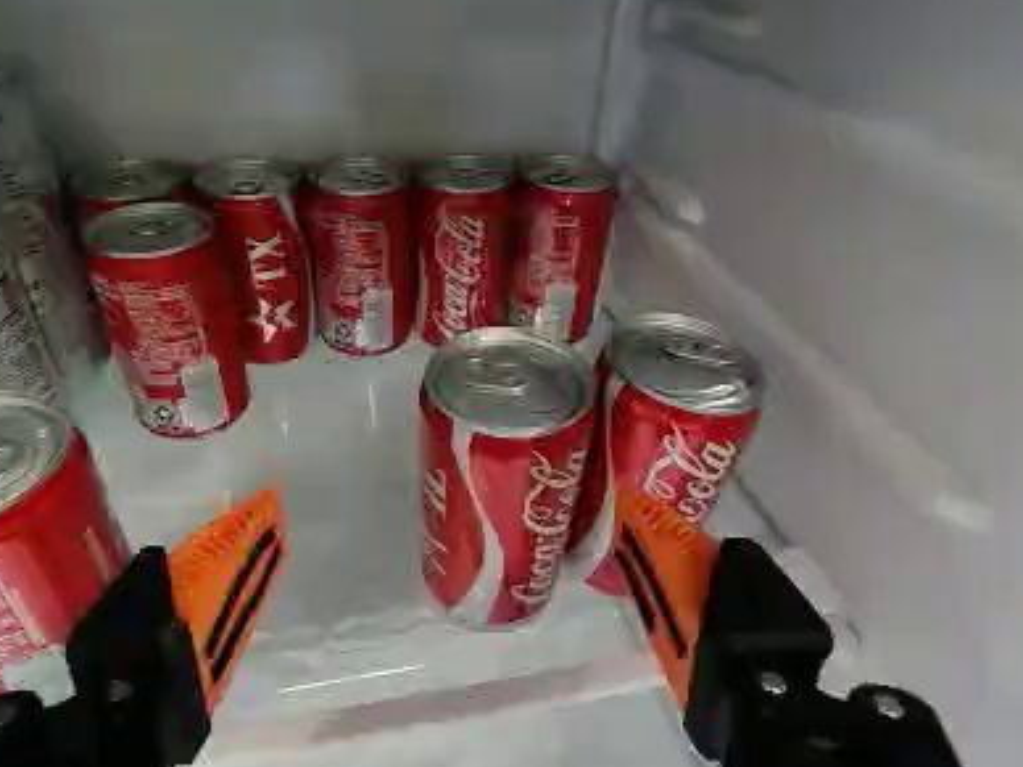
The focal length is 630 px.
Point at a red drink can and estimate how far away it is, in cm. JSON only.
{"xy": [568, 193], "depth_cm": 33.9}
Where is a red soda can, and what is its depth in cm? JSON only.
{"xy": [504, 391], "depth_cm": 20.2}
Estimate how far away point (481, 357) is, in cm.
21.5
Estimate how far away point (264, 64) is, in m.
0.328
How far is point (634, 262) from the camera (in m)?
0.378
